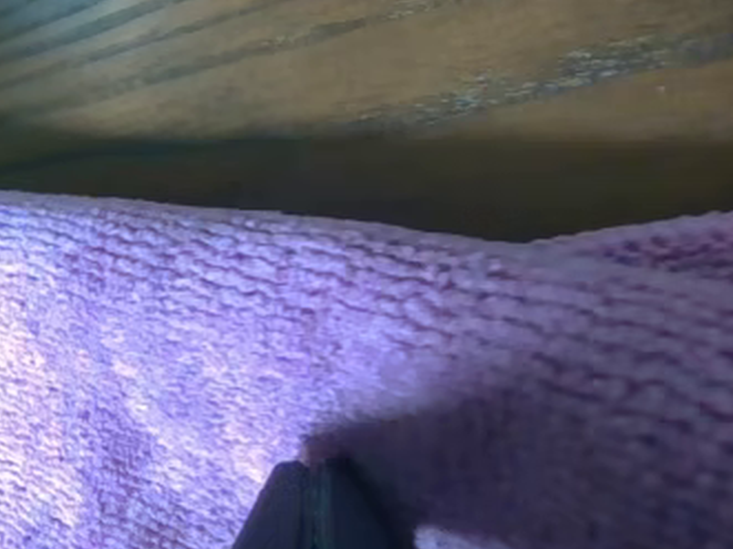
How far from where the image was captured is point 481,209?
98 mm

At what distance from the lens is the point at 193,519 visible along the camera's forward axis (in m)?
0.10

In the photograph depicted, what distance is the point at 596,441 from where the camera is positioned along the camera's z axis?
70 mm

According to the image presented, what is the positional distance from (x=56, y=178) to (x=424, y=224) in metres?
0.09

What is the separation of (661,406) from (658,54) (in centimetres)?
4.2

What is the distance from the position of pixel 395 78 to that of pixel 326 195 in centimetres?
2.0

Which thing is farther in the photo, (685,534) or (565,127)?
(565,127)

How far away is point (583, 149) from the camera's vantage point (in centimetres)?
9.0

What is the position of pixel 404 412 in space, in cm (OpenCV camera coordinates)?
(0.4, 1.5, 8.0)

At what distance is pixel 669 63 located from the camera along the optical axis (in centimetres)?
8.4

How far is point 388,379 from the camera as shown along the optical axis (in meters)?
0.08

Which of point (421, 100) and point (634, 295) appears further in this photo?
point (421, 100)

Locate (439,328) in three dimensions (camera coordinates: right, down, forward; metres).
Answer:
(0.007, 0.006, 0.077)

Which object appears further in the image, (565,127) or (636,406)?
(565,127)

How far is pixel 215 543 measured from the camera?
0.333 feet

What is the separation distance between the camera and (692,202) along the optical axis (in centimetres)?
8.4

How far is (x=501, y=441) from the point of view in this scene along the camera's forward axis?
7.5cm

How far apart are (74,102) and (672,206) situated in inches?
4.62

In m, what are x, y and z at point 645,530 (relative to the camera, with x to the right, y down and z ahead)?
(0.026, 0.024, 0.069)

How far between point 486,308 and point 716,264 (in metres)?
0.02
